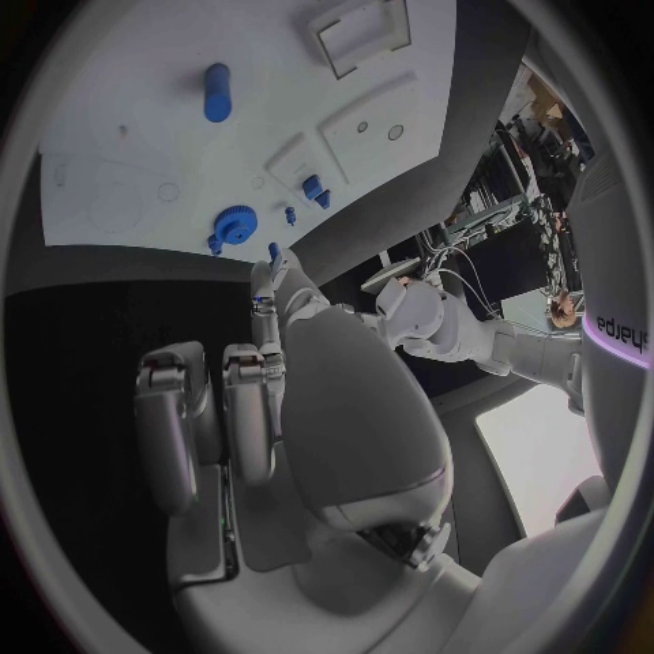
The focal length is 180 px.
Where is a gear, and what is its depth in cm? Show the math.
Pixel: (235, 225)
Endpoints: (235, 206), (235, 244)
Span in pixels = 244 - 206 = 38 px
Physical span ≈ 4.6 cm
Depth = focal length * physical span / span in pixels = 180 * 4.6 / 38 = 21.8 cm
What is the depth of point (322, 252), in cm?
49.9
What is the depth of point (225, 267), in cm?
32.8
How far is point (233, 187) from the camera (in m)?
0.170
